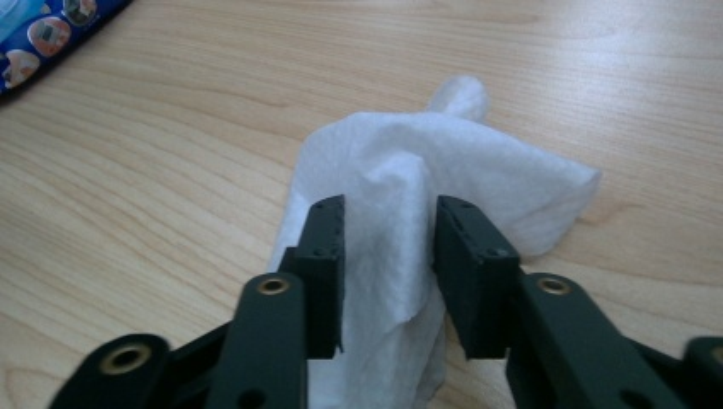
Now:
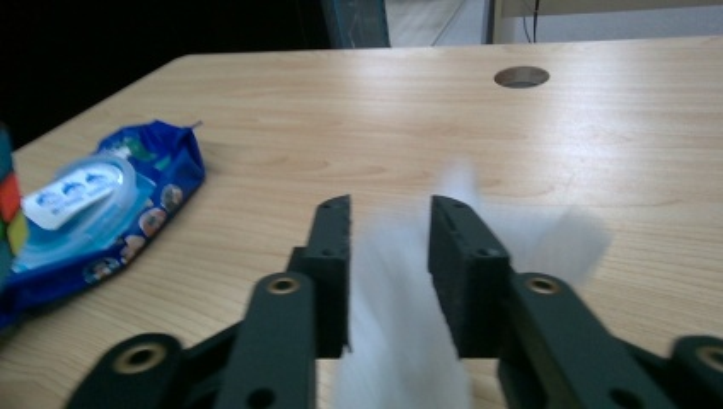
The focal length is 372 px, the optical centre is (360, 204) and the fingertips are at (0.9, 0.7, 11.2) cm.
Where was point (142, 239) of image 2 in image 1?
[35, 59]
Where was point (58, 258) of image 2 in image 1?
out of view
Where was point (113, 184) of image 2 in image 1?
out of view
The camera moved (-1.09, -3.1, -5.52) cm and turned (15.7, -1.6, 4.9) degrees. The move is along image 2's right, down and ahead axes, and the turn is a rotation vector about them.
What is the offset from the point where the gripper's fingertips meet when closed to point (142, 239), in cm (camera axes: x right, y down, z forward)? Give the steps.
Match in image 1: (35, 59)
Lens distortion: small
Corrected for the turn = (35, 59) rotated by (-15.7, 1.6, -4.9) degrees = (64, 194)
Parallax in x = 64 - 142 = -78 px
Pixels from centre = 64 - 360 = -296 px
Depth = (focal length * move right - pixels from centre * move ahead) / parallax = (372 * (-1.09) - (-296) * (-5.52)) / (-78) = (-405.48 - 1633.92) / (-78) = -2039.4 / (-78) = 26.1 cm
Right of the camera = (x - centre x) * depth / focal length = (142 - 360) * 26.1 / 372 = -15.3 cm
Down from the camera = (y - centre y) * depth / focal length = (239 - 204) * 26.1 / 372 = 2.5 cm
From the fingertips = (right, down, depth) - fingertips = (-15.3, 2.5, 26.1) - (0.9, 0.7, 11.2) = (-16.2, 1.8, 14.9) cm
Would closing now pinch that exact spot? no
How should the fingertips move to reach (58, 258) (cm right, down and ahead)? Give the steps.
Match in image 1: out of view, so can't triangulate
Estimated depth ≈ 25.4 cm
Right of the camera ≈ -20.8 cm
Down from the camera ≈ 3.7 cm
From the fingertips = (right, down, depth) - fingertips = (-20.8, 3.7, 25.4) - (0.9, 0.7, 11.2) = (-21.7, 3.0, 14.2) cm
Would closing now pinch that exact spot? no
